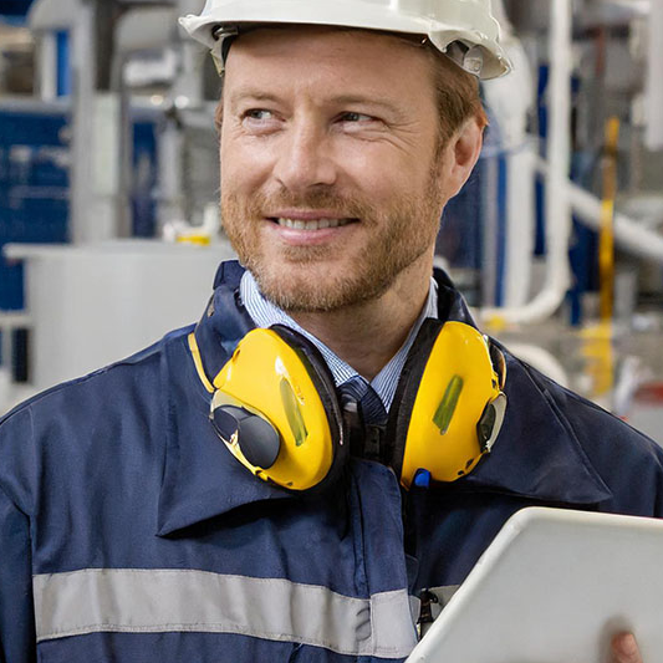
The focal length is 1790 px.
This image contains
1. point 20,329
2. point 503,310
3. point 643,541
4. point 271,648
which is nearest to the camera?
point 643,541

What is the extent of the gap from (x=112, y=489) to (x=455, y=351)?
0.31 meters

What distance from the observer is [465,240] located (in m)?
6.42

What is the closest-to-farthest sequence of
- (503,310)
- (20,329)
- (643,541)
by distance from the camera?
(643,541) → (503,310) → (20,329)

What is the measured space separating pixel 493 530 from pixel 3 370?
473cm

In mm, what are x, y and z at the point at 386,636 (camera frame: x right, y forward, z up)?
(43, 1431, -241)

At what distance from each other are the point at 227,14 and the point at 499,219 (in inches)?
203

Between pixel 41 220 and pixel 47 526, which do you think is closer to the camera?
pixel 47 526

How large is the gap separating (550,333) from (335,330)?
3.89 m

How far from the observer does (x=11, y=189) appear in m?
7.36

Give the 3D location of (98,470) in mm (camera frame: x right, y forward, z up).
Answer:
(-191, 1466, -114)

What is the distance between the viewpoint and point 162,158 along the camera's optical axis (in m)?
4.27

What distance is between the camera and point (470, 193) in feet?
19.1

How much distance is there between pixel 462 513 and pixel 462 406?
0.33 ft

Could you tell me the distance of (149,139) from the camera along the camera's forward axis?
762cm

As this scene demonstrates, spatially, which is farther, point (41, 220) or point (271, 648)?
point (41, 220)

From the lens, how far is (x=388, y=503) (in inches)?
57.6

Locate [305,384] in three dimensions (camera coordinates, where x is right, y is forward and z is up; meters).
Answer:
(-0.02, 1.43, -0.04)

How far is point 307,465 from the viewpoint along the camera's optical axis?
4.64 ft

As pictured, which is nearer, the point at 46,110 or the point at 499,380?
the point at 499,380

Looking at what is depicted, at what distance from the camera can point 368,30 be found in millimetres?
1522

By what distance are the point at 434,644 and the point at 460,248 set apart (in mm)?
5204

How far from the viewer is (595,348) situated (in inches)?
221
